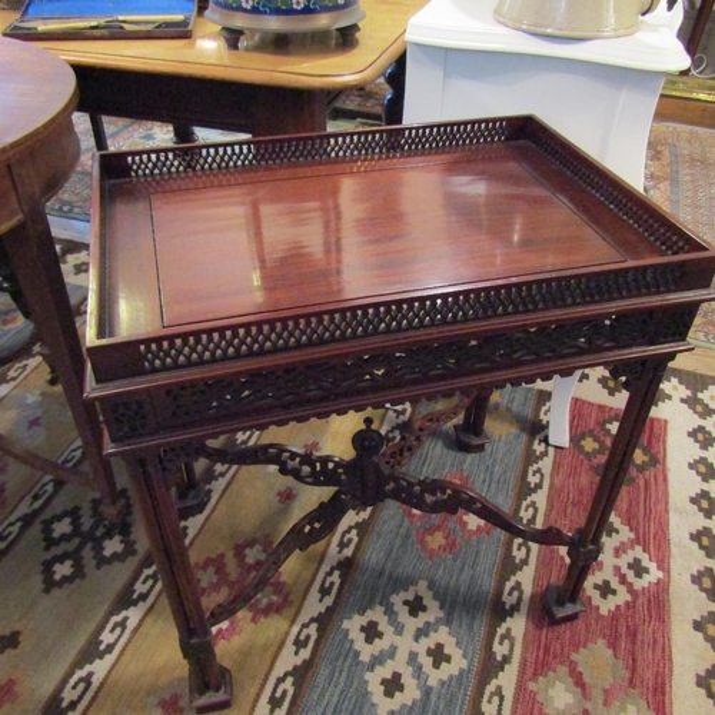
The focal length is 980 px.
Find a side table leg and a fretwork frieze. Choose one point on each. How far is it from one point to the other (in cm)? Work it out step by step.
Side table leg: pixel (605, 494), depth ~ 141.8 cm
Fretwork frieze: pixel (378, 375), depth ~ 116.2 cm
Gap across the image ~ 38.0 cm
Depth gap = 141.8 - 116.2 = 25.6 cm
Distance = sqrt(gap across the image**2 + depth gap**2) = sqrt(38.0**2 + 25.6**2) = 45.8 cm
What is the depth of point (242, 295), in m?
1.157
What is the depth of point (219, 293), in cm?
116.0
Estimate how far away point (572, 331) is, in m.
1.189
